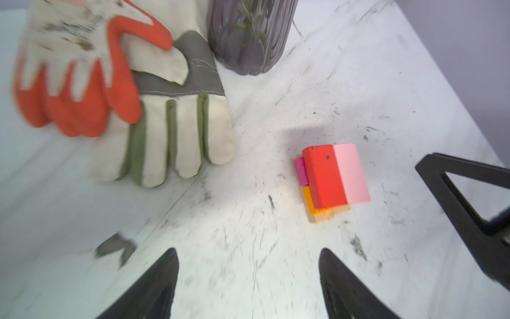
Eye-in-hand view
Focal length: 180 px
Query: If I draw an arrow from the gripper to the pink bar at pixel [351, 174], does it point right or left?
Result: Right.
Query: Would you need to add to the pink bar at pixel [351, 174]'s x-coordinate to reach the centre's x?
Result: No.
